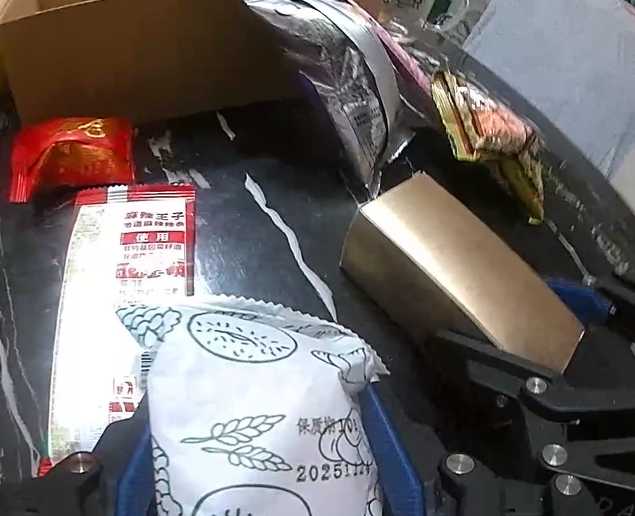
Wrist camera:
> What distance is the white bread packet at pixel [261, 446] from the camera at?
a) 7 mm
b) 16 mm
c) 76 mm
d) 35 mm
c
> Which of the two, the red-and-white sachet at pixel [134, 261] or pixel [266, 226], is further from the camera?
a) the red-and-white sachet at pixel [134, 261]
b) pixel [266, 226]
b
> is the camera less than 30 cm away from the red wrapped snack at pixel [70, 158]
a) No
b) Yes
b
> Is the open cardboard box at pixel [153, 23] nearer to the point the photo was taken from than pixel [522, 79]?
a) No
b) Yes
b
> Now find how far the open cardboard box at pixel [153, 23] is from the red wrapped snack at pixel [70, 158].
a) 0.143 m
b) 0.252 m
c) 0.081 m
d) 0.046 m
c
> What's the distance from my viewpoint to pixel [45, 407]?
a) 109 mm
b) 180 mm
a
